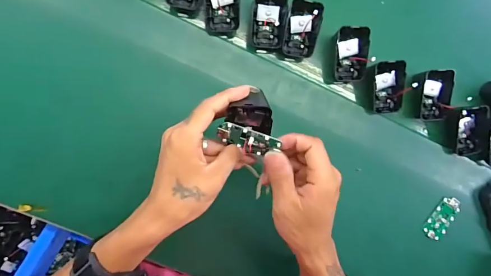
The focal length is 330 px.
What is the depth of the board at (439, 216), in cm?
47.3
